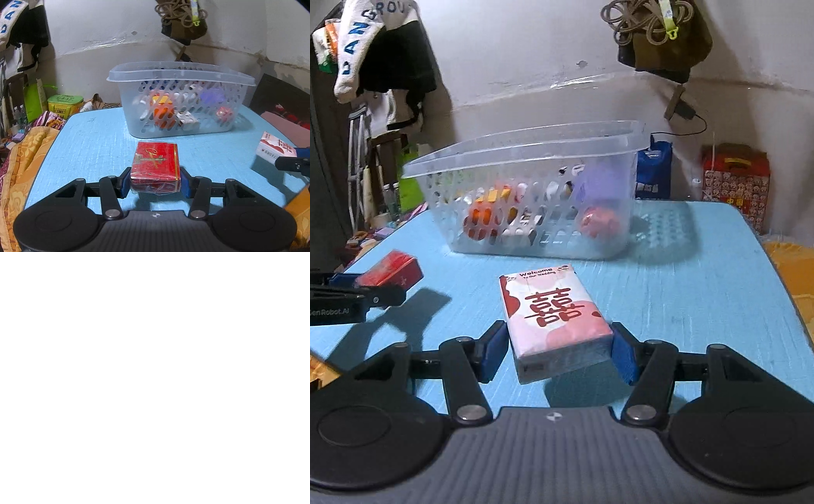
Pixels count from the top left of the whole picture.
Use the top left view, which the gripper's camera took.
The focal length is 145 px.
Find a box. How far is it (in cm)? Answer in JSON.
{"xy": [156, 166], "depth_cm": 13.6}
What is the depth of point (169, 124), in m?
0.26
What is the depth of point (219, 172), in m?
0.20
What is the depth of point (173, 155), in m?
0.15
